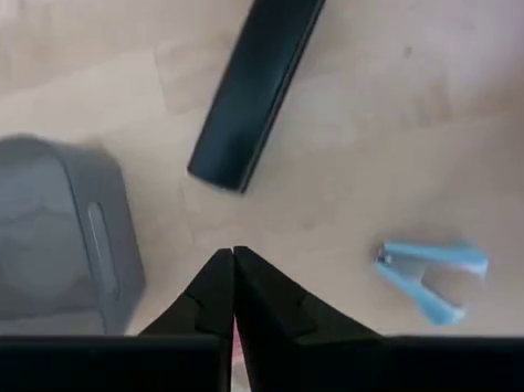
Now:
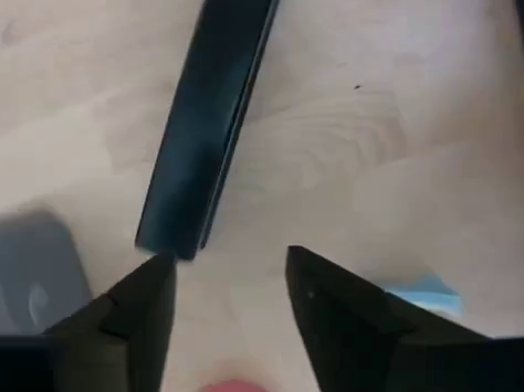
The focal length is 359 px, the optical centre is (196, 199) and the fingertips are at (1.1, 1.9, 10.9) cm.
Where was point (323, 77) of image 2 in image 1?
[375, 40]
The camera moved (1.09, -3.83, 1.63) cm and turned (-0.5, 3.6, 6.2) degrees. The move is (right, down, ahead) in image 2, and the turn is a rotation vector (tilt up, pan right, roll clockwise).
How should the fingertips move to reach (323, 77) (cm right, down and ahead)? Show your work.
In image 1: (375, 40)
Lens distortion: small
Corrected for the turn = (375, 40) rotated by (0.5, -3.6, -6.2) degrees = (331, 24)
Shift in y = 24 - 77 = -53 px
Pixels from centre = 24 - 199 = -175 px
Depth = (focal length * move down - pixels from centre * move ahead) / shift = (359 * (-3.83) - (-175) * 1.63) / (-53) = (-1374.97 - (-285.25)) / (-53) = -1089.72 / (-53) = 20.6 cm
Right of the camera = (x - centre x) * depth / focal length = (323 - 196) * 20.6 / 359 = 7.3 cm
Down from the camera = (y - centre y) * depth / focal length = (77 - 199) * 20.6 / 359 = -7.0 cm
Offset = (right, down, depth) - fingertips = (7.3, -7.0, 20.6) - (1.1, 1.9, 10.9) = (6.2, -8.9, 9.7) cm
Between the fingers? no
